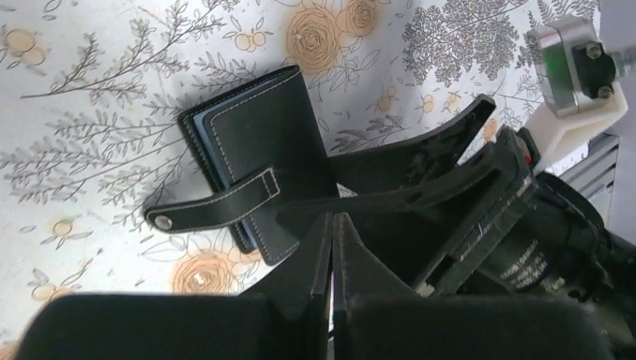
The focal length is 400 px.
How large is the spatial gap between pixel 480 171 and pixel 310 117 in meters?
0.12

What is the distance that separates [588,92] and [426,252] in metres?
0.10

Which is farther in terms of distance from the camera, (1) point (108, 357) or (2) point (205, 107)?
(2) point (205, 107)

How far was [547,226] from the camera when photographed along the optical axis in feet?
0.64

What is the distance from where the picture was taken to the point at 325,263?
95 mm

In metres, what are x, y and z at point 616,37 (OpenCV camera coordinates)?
(0.361, -0.172, 0.458)

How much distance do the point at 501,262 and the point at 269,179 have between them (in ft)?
0.43

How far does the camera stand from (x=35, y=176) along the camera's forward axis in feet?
0.68

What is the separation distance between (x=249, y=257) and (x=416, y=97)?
179 mm

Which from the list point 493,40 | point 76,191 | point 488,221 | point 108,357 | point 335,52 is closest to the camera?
point 108,357

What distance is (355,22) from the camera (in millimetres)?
272

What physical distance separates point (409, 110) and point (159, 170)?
193mm

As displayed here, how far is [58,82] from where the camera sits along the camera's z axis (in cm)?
19.8

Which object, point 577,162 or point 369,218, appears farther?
point 577,162

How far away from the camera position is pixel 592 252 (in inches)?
7.65

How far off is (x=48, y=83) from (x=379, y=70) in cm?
20.3

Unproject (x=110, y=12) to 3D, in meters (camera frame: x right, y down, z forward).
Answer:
(-0.102, -0.082, 0.200)

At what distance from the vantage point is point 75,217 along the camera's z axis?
0.723ft

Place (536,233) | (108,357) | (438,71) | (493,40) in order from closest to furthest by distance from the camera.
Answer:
(108,357)
(536,233)
(438,71)
(493,40)

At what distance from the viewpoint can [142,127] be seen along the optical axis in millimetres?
224

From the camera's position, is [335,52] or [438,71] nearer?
[335,52]

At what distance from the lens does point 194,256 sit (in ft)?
0.86

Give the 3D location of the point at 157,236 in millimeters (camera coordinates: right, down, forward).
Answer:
(-95, 34, 247)
